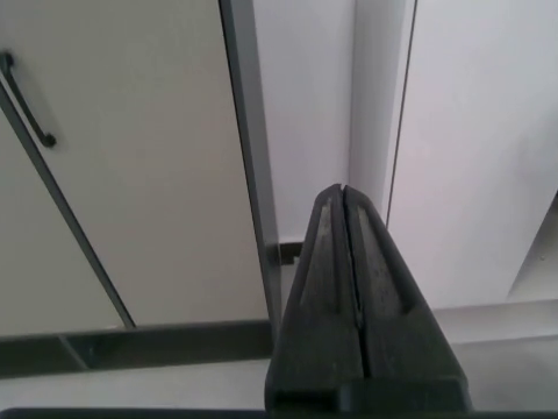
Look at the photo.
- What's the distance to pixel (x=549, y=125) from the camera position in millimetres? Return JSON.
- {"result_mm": 442}
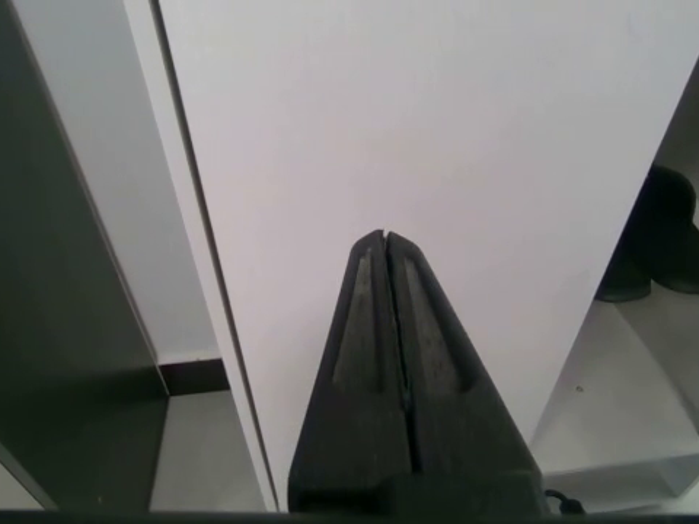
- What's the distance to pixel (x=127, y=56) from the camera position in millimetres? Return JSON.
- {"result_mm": 450}
